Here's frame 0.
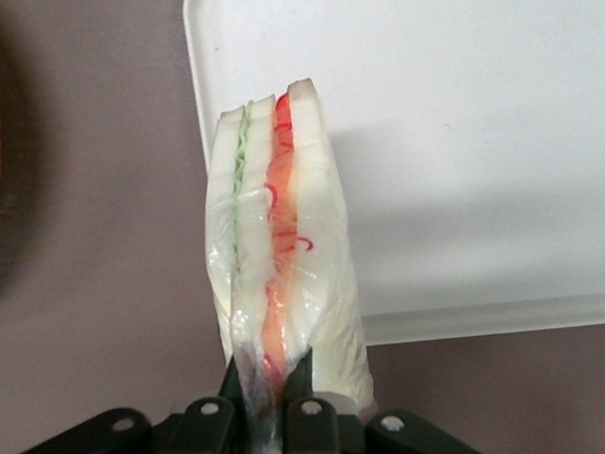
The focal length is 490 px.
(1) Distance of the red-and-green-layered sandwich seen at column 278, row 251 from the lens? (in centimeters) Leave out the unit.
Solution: 16.5
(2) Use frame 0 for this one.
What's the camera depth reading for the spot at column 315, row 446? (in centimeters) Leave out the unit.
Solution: 10.2
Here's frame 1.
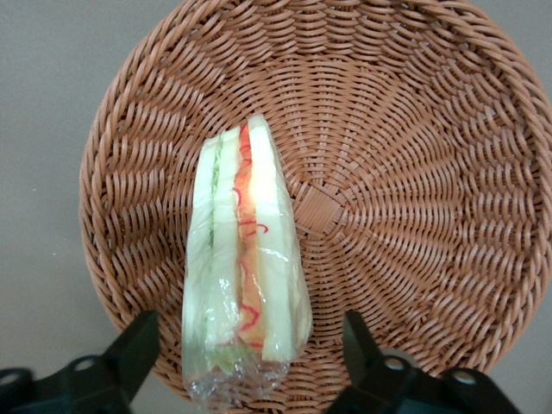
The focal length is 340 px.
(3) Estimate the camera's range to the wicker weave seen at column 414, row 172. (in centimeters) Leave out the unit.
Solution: 23.5
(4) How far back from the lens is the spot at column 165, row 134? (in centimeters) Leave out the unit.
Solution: 22.5
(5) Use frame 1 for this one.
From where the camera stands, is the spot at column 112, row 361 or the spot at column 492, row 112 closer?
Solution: spot at column 112, row 361
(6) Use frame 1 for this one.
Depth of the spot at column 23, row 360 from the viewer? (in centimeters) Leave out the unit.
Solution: 26.4
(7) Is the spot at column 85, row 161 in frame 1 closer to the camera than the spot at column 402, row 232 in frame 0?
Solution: Yep.
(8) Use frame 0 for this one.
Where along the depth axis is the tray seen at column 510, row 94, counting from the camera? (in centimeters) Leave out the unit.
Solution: 31.3
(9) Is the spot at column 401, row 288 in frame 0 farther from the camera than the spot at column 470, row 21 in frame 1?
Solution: Yep.
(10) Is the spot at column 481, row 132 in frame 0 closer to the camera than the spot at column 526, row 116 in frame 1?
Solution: Nope.
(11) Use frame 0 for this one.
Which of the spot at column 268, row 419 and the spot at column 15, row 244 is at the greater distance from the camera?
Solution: spot at column 15, row 244
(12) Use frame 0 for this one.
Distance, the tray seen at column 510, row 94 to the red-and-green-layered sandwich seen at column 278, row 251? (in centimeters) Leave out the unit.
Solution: 22.7
